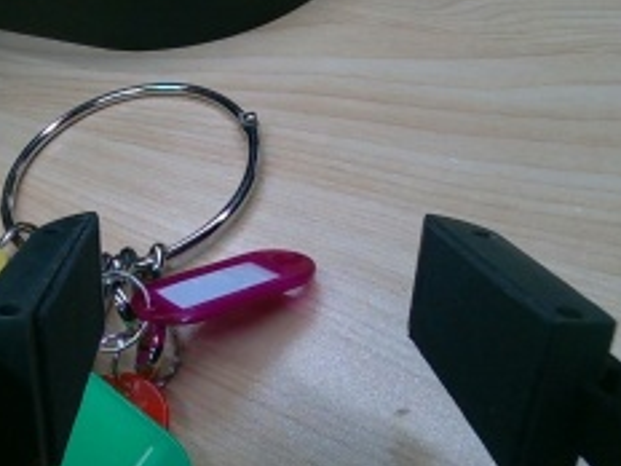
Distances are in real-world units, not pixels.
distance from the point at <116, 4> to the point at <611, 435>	21 cm
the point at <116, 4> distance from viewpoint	21 cm
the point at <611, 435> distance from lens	7 cm
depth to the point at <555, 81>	19 cm
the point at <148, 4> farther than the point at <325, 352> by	7 cm
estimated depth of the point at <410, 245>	15 cm
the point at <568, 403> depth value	7 cm
